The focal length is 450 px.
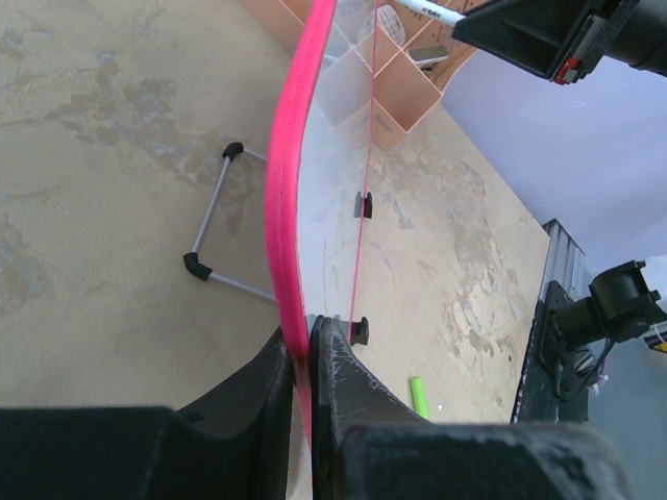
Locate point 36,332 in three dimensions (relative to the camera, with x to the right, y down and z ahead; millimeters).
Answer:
(-181, 51, 271)

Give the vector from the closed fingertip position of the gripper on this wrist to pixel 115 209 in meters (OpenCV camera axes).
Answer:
(-0.159, -0.057, 0.192)

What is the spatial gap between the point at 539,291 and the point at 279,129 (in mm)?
729

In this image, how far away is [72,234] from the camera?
312mm

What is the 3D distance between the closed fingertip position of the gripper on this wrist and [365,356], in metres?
0.291

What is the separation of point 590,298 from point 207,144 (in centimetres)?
55.9

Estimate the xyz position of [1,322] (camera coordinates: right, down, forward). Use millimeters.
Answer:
(-196, 43, 263)

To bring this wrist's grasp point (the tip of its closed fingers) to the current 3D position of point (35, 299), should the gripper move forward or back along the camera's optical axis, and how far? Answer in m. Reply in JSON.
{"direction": "forward", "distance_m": 0.131}

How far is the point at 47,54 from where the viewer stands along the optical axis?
366 mm

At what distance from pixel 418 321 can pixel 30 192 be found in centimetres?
37.8

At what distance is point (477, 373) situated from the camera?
52.1cm

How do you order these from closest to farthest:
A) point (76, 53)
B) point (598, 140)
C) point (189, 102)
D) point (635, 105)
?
point (76, 53)
point (189, 102)
point (635, 105)
point (598, 140)

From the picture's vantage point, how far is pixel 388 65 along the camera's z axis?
61.1 centimetres

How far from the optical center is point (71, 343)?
280mm

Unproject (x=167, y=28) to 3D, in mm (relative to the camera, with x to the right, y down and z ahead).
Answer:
(-174, -232, 469)

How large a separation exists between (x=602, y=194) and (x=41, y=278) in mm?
888

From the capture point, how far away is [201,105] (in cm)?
44.8

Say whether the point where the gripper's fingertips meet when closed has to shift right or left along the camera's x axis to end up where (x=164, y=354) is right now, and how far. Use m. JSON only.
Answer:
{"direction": "left", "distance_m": 0.111}

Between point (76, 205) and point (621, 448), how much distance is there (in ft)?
2.441

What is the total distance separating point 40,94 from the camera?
0.346m

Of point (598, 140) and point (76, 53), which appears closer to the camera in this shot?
point (76, 53)

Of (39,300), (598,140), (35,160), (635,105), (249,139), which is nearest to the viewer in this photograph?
(39,300)

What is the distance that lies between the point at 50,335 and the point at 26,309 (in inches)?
0.84

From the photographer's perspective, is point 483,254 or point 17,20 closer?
point 17,20

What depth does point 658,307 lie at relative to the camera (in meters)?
0.550

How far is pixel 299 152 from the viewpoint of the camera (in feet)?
0.291
